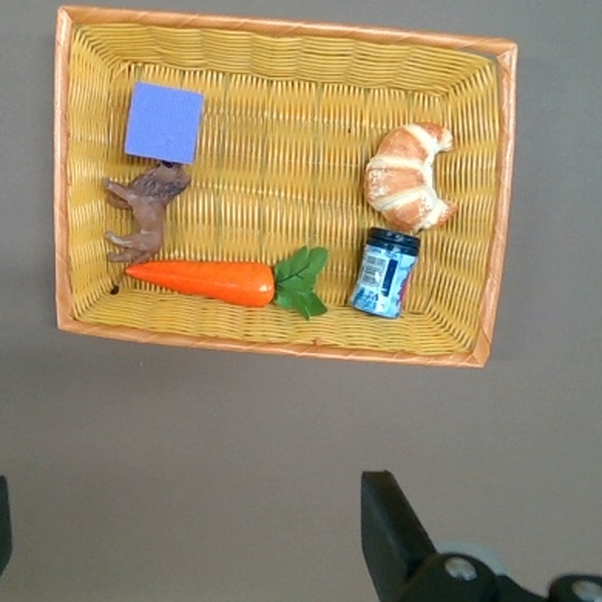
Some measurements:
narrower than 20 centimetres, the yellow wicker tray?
No

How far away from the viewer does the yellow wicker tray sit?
Approx. 56.5 centimetres

